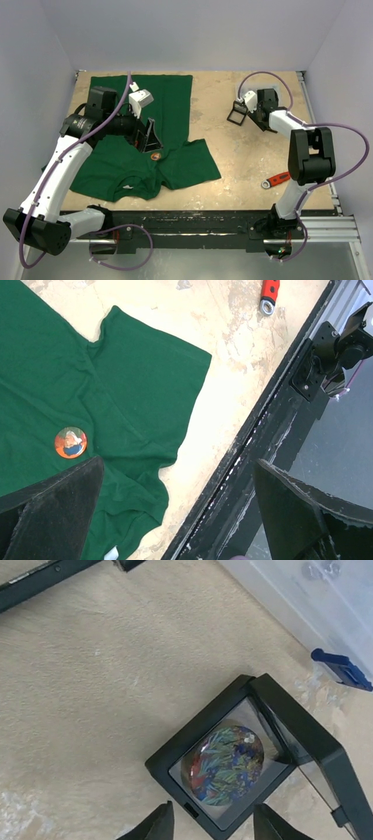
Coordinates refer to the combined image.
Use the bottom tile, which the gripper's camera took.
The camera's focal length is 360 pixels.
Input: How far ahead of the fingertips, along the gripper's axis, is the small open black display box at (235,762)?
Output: 3.8 centimetres
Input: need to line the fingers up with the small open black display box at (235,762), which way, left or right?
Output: right
